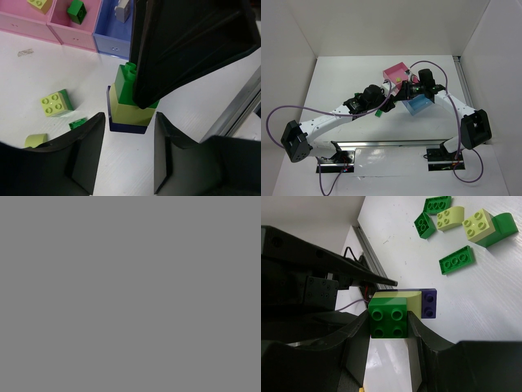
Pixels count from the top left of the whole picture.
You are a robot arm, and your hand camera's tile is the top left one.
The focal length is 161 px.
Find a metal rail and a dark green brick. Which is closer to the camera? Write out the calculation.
Metal rail: at (241, 106), depth ≈ 34.8 cm
Dark green brick: at (124, 81), depth ≈ 11.3 cm
Depths: 11.3 < 34.8
Closer to the camera: dark green brick
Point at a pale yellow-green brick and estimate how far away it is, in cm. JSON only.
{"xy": [130, 112], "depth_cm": 12.6}
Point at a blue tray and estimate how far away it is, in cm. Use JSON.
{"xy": [108, 43], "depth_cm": 27.8}
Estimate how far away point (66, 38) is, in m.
0.299
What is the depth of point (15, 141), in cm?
29.7
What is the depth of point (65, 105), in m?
0.274
